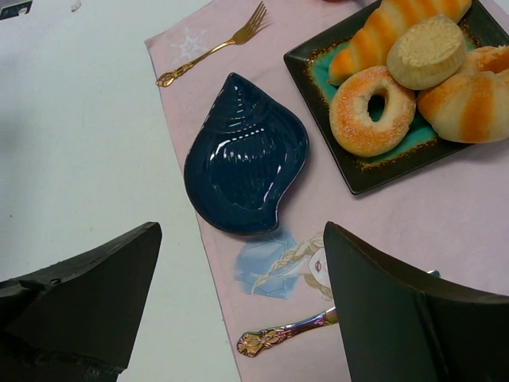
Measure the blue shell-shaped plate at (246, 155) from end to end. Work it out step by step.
True size ≈ 16.9 cm
Edge pixels: (214, 227), (276, 101)
Apparent size = √((276 − 214)² + (227 − 101)²) = 140 px
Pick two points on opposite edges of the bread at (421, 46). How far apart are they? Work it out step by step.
True size ≈ 5.8 cm
Edge pixels: (408, 29), (445, 78)
Apparent size = √((445 − 408)² + (78 − 29)²) = 61 px
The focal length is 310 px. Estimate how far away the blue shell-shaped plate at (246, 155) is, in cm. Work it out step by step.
Distance = focal length × true size / apparent size = 310 × 16.9 / 140 = 37.4 cm
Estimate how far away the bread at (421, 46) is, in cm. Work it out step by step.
Distance = focal length × true size / apparent size = 310 × 5.8 / 61 = 29.5 cm
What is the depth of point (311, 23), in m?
0.42
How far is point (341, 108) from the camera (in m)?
0.33
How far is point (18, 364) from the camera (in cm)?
6.3
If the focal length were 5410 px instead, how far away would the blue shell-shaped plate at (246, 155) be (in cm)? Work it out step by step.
Distance = focal length × true size / apparent size = 5410 × 16.9 / 140 = 653.1 cm
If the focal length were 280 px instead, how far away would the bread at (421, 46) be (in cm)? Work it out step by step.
Distance = focal length × true size / apparent size = 280 × 5.8 / 61 = 26.6 cm
